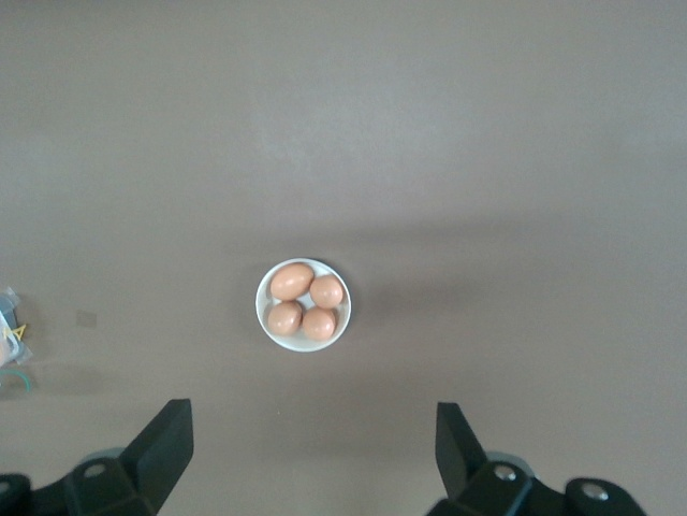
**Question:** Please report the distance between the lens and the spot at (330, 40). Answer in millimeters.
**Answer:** Estimated at 500 mm.

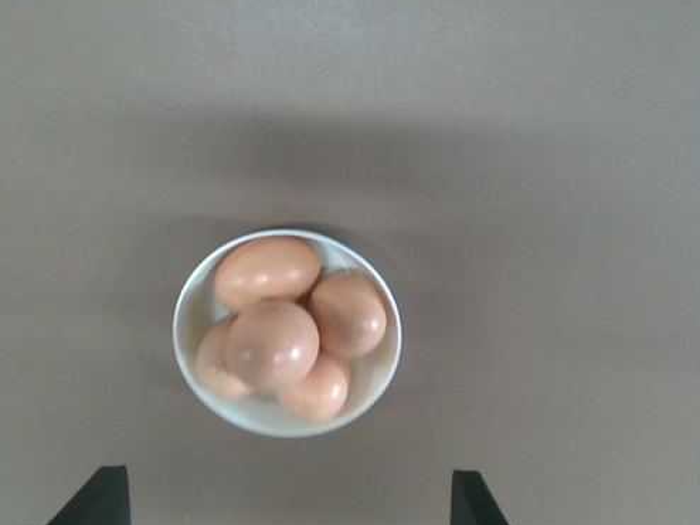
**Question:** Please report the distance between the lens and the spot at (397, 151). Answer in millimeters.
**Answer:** Estimated at 304 mm.

